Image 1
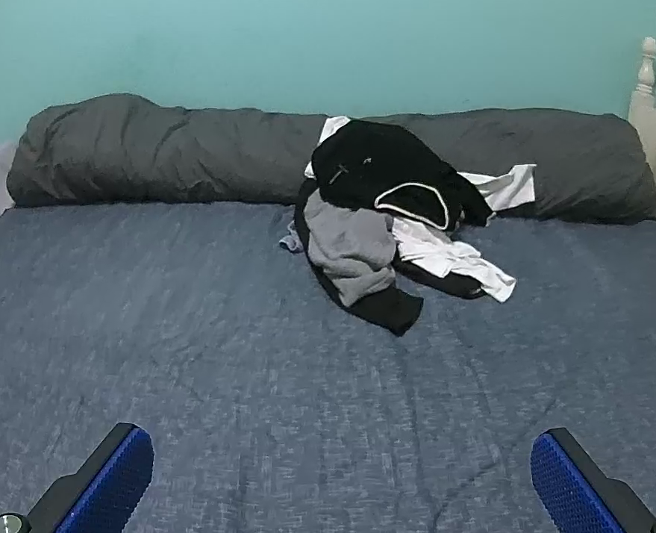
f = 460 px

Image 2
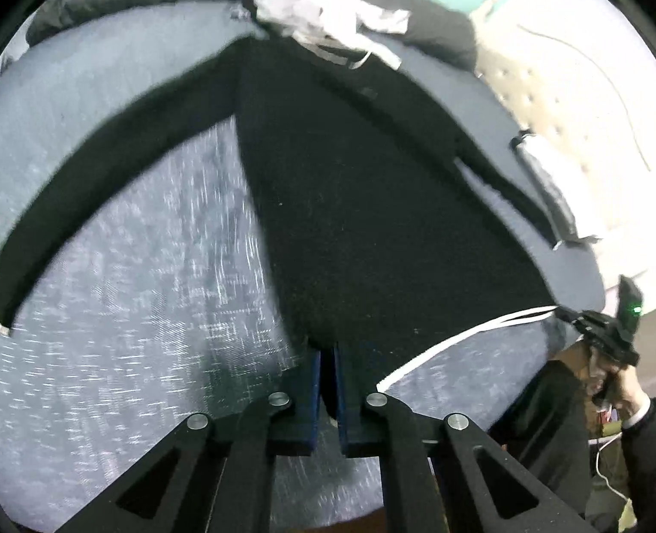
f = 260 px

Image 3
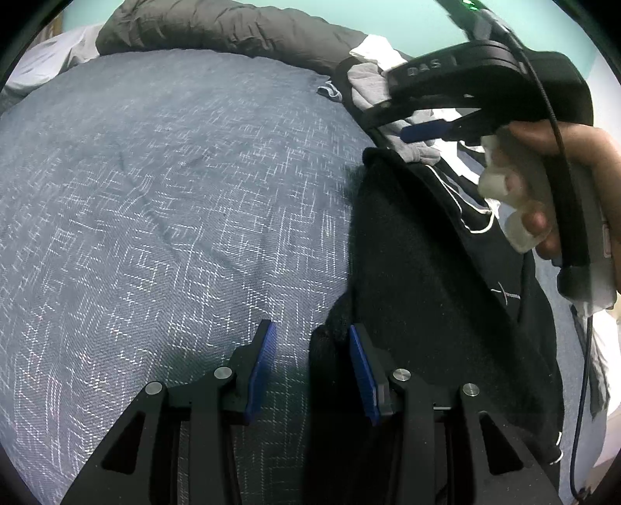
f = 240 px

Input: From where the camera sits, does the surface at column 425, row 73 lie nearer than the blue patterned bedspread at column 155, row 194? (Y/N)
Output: Y
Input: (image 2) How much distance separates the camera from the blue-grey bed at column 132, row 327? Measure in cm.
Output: 14.5 centimetres
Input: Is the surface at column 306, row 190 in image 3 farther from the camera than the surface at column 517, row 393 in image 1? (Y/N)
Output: N
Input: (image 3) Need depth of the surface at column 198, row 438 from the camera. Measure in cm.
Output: 4.8 centimetres
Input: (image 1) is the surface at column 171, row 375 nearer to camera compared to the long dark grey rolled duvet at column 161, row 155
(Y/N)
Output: Y
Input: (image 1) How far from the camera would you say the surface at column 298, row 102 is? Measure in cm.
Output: 132.0 centimetres
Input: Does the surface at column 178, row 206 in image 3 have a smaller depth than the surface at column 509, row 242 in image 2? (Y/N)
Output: Y
